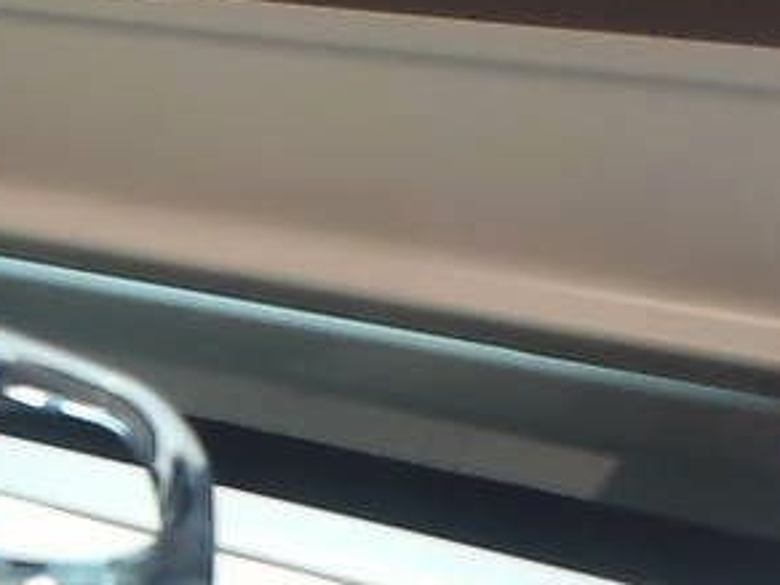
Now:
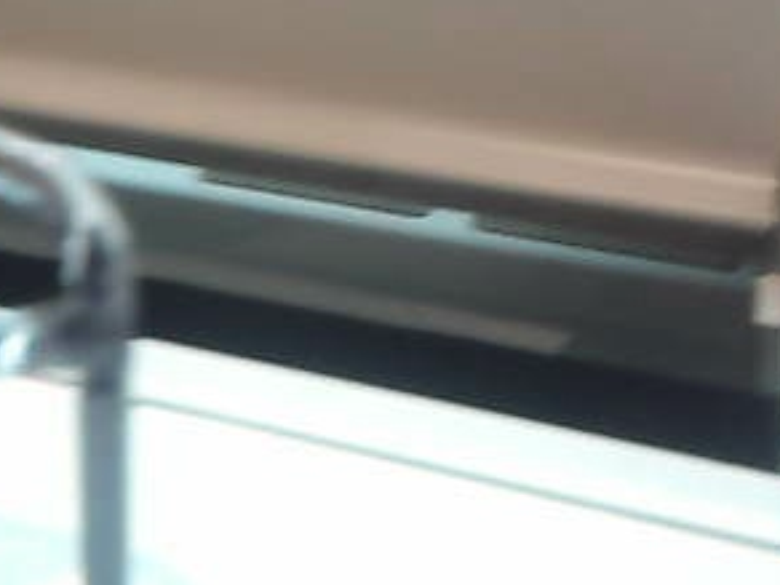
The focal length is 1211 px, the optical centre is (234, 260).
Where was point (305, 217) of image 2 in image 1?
[355, 361]
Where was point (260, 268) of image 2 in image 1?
[313, 413]
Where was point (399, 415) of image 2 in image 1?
[453, 566]
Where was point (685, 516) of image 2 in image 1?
out of view
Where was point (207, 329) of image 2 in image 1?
[263, 476]
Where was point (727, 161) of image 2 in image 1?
[764, 306]
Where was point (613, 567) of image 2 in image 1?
out of view
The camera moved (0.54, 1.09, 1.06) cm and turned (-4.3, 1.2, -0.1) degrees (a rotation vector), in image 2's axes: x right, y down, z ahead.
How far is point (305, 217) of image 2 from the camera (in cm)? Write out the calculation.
In image 1: (355, 361)
Lens distortion: small
With the camera's turn undone = (355, 361) rotated by (4.3, -1.2, 0.1) degrees = (329, 270)
Disparity in y = 270 - 217 = 53 px
Pixels from centre = 270 - 260 = 10 px
Depth = (focal length * move down - pixels from centre * move ahead) / disparity = (1211 * 1.09 - 10 * 1.06) / 53 = (1319.99 - 10.6) / 53 = 1309.39 / 53 = 24.7 cm
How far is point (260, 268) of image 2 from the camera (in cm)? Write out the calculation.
In image 1: (313, 413)
Lens distortion: small
With the camera's turn undone = (313, 413) rotated by (4.3, -1.2, 0.1) degrees = (287, 321)
Disparity in y = 321 - 268 = 53 px
Pixels from centre = 321 - 260 = 61 px
Depth = (focal length * move down - pixels from centre * move ahead) / disparity = (1211 * 1.09 - 61 * 1.06) / 53 = (1319.99 - 64.66) / 53 = 1255.33 / 53 = 23.7 cm
